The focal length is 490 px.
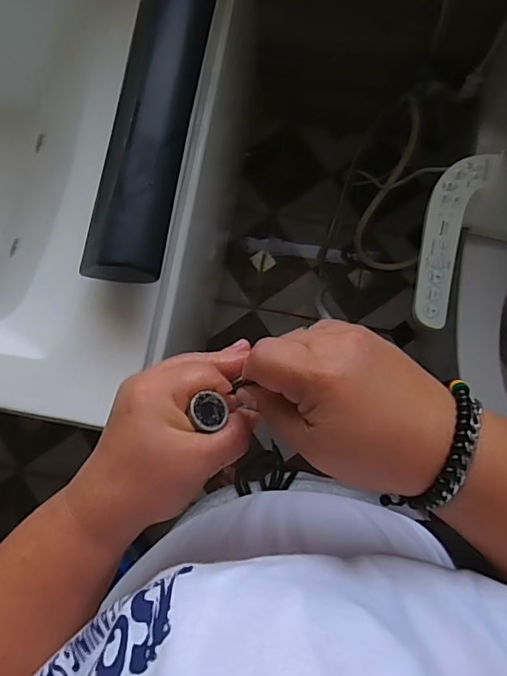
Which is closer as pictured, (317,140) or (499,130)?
(499,130)

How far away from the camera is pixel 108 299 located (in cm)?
63.1

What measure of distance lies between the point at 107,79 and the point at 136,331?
1.207 ft

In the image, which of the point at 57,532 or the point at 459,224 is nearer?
the point at 57,532

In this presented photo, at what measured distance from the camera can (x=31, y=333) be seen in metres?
0.683

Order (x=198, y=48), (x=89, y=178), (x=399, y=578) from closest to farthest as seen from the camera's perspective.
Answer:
(x=399, y=578), (x=198, y=48), (x=89, y=178)

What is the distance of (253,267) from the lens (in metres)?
1.167

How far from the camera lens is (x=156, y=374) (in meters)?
0.252

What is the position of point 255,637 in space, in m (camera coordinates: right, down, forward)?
(0.001, 0.099, 0.162)

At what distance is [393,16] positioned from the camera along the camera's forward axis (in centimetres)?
97.9

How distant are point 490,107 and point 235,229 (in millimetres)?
576

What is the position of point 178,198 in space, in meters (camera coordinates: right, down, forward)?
(-0.105, -0.194, 0.682)

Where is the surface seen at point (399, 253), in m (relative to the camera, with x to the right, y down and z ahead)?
(0.328, -0.190, 1.118)

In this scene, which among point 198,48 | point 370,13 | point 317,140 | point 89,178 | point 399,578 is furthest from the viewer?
point 317,140

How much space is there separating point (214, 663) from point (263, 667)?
0.051 feet

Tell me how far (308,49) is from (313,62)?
0.026m

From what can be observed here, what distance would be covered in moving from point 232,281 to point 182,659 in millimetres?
983

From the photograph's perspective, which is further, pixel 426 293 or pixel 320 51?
pixel 320 51

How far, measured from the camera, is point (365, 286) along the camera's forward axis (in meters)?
1.154

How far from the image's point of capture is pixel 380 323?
1169 millimetres

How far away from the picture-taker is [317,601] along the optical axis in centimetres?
18.1

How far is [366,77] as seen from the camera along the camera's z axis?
3.464ft

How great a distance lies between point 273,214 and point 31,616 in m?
1.059
